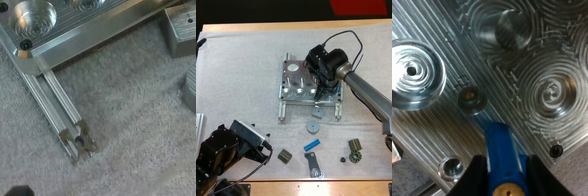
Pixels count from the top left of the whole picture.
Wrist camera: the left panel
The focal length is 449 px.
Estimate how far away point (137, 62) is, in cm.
42.9
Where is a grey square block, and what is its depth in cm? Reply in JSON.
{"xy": [189, 29], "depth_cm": 41.1}
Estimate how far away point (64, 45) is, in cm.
38.6
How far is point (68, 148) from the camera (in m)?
0.379
